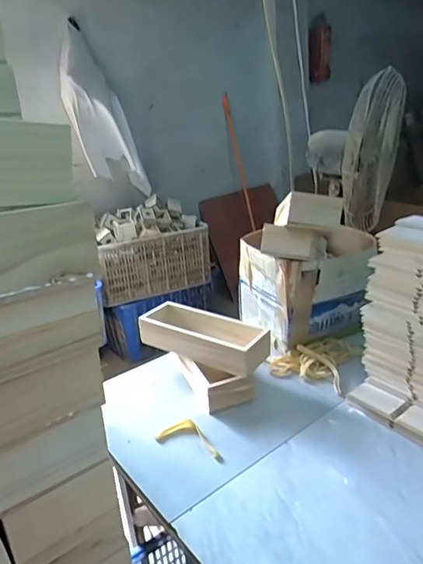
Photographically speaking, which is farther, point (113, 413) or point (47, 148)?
point (113, 413)

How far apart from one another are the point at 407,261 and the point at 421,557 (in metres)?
0.43

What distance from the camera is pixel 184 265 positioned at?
2.24 metres

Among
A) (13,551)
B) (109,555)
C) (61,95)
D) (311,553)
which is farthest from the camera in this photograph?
(61,95)

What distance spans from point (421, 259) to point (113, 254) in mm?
1573

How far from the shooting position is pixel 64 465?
1.291ft

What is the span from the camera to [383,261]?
791 millimetres

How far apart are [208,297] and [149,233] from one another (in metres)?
0.54

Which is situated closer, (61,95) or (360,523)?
(360,523)

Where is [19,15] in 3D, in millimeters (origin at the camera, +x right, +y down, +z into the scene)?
(-868, -1209, 2019)

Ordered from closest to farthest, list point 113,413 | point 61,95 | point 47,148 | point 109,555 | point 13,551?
point 47,148
point 13,551
point 109,555
point 113,413
point 61,95

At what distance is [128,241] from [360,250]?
125.6cm

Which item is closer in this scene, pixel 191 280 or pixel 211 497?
pixel 211 497

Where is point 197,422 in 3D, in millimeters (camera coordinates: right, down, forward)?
(-26, 265, 842)

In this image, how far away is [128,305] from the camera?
2.21 meters

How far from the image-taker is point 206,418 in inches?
33.74

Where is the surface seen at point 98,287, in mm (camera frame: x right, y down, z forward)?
(-507, 26, 1997)

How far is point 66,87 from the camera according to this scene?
2.21m

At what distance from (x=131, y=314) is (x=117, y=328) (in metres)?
0.11

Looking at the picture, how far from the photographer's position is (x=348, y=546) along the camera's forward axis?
0.60 metres

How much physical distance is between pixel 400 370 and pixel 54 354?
0.67 m

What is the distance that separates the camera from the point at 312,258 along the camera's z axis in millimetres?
948

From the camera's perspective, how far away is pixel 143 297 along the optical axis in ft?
7.24
